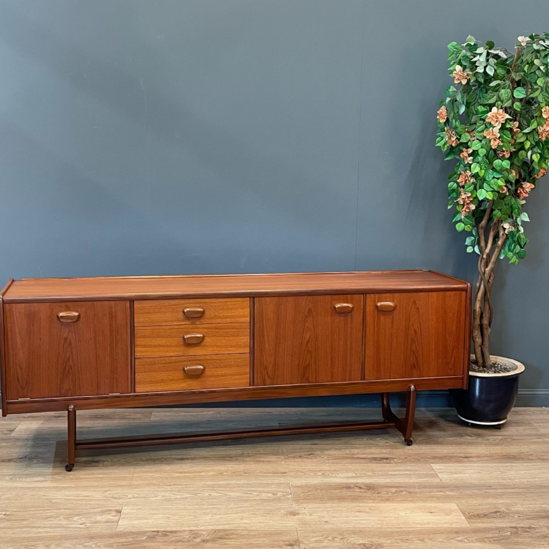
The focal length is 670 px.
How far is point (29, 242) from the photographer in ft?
10.4

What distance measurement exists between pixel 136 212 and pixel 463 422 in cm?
185

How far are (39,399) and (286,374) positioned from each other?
38.6 inches

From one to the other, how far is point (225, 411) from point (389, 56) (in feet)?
6.24

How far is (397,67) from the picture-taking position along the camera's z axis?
3.24 metres

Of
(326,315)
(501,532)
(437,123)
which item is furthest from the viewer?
(437,123)

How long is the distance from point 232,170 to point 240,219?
9.4 inches

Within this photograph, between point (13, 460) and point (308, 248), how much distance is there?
162 cm

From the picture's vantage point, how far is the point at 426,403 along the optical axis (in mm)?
3417

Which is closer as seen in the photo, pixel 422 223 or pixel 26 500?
pixel 26 500

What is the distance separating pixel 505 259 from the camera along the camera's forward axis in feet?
11.2

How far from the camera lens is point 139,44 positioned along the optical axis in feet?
10.1

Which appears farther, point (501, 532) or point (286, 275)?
point (286, 275)

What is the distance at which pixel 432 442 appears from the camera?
2995mm

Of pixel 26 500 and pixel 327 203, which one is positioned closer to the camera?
pixel 26 500

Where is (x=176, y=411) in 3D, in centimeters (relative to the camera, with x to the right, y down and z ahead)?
(-49, 68, 332)

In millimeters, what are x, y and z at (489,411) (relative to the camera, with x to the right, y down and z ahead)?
(982, 624, 3085)

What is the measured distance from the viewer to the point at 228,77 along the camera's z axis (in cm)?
316

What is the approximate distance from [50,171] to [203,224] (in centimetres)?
75

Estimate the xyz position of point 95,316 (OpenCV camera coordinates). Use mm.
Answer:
(-694, 162, 2596)

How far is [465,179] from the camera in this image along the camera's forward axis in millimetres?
3003

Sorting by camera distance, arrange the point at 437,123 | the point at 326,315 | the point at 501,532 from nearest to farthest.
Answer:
the point at 501,532
the point at 326,315
the point at 437,123

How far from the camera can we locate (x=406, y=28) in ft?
10.5
